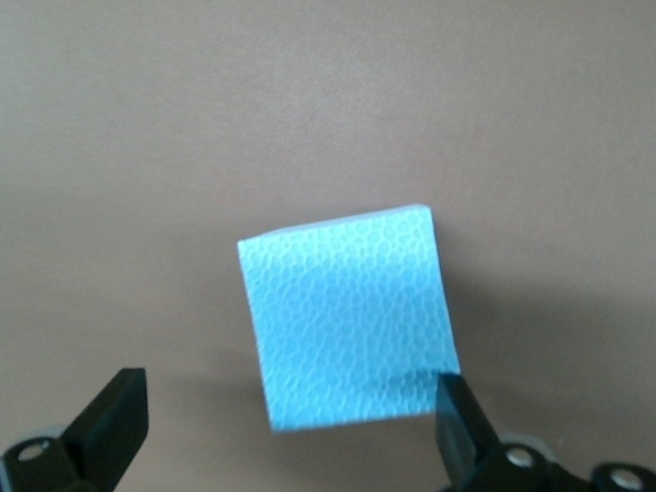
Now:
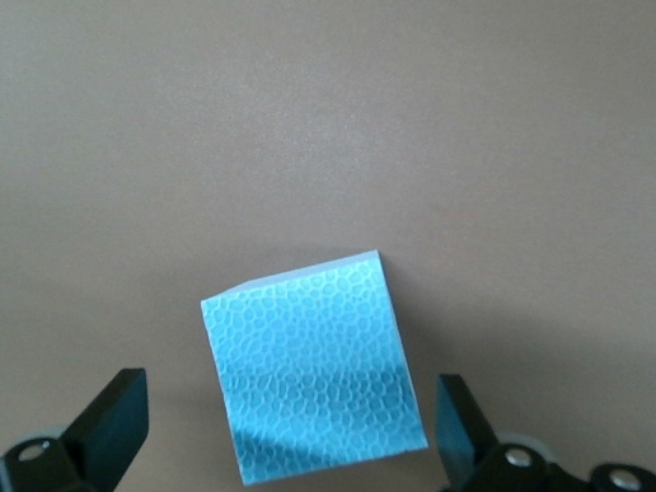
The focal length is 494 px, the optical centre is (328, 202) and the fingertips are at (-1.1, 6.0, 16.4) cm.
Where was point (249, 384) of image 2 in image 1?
[285, 330]
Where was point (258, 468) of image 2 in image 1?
[288, 415]
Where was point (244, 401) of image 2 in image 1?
[279, 347]
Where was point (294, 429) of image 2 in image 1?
[329, 378]
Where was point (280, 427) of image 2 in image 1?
[314, 376]
